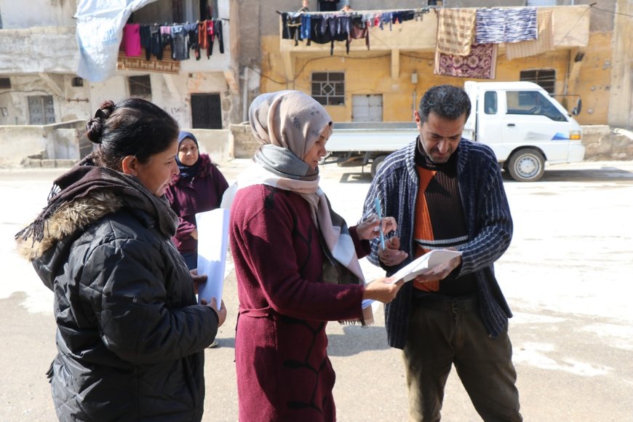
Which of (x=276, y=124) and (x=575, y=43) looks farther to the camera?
(x=575, y=43)

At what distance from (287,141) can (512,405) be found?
1.52 metres

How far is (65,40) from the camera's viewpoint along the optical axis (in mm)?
19000

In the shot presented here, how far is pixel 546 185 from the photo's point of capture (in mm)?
11336

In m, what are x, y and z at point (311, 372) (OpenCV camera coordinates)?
(-0.02, 0.56, 1.88)

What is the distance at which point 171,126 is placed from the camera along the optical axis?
1688 millimetres

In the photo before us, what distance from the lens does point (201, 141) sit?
1628 centimetres

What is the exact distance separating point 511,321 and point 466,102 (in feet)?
8.77

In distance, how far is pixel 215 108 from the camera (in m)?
19.8

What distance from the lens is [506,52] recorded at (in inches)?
658

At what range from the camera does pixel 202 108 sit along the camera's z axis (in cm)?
1986

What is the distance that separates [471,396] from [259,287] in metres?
1.21

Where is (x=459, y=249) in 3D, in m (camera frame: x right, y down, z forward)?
(0.58, 0.16, 2.21)

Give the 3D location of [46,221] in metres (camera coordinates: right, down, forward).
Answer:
(-0.78, 0.03, 1.56)

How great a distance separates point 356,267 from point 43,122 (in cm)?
2356

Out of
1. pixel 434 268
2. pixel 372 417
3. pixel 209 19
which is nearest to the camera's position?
pixel 434 268

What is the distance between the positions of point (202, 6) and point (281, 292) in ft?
66.8

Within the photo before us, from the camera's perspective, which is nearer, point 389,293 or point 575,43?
point 389,293

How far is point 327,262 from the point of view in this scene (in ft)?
6.34

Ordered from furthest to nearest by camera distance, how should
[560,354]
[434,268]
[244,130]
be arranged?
[244,130] → [560,354] → [434,268]

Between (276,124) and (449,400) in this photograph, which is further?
(449,400)

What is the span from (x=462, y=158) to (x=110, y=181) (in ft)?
4.83

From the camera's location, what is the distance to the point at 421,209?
2.39 meters
